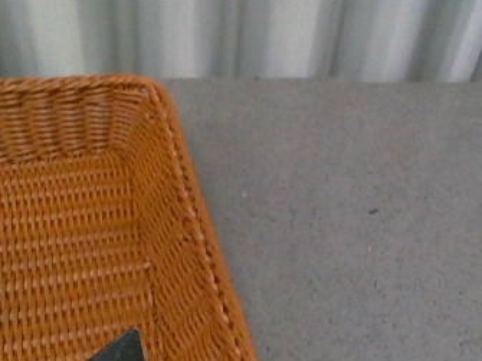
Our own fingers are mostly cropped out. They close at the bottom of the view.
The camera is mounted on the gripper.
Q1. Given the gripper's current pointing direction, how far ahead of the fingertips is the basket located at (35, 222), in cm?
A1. 28.5 centimeters

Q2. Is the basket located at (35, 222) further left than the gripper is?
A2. Yes

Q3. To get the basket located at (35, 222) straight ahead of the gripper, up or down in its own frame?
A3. Down

